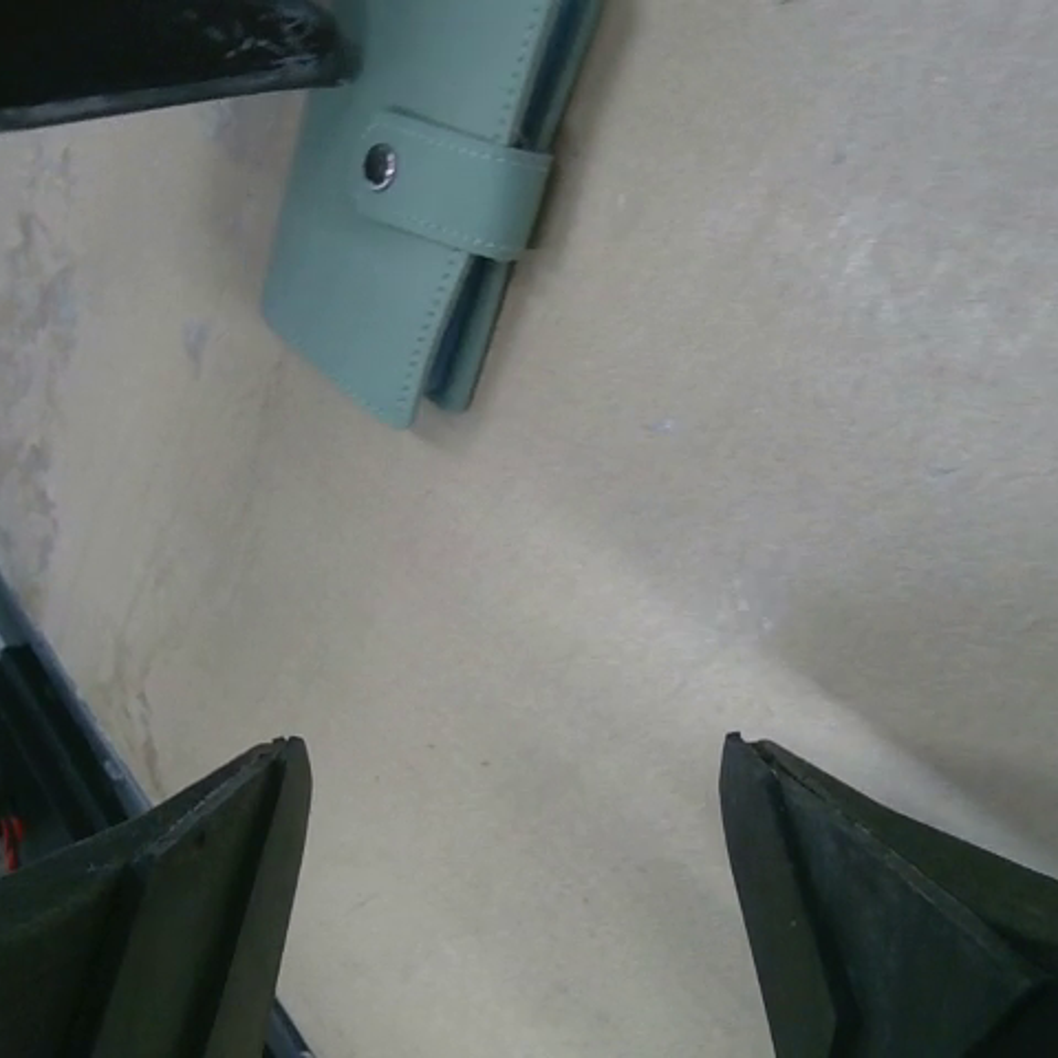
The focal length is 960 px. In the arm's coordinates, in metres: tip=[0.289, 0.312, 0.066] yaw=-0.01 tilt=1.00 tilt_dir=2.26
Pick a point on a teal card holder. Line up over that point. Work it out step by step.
Teal card holder: at (424, 142)
Spot straight below the gripper: (715, 716)
Gap right in the picture ≈ -0.054 m
Gap up in the picture ≈ 0.117 m
Picture right, in the arm's axes = (cos(yaw), sin(yaw)) = (cos(-0.01), sin(-0.01)) = (1.000, -0.010)
Picture up, in the arm's axes = (-sin(yaw), cos(yaw)) = (0.010, 1.000)
Move = gap right * picture right + gap up * picture up = -0.054 * (1.000, -0.010) + 0.117 * (0.010, 1.000) = (-0.053, 0.118) m
Goal = tip + move = (0.289, 0.312) + (-0.053, 0.118) = (0.236, 0.430) m
Length of the move = sqrt((-0.053)^2 + 0.118^2) = 0.129 m
Lined up to begin with (within 0.02 m)? 0.129 >= 0.02, so no
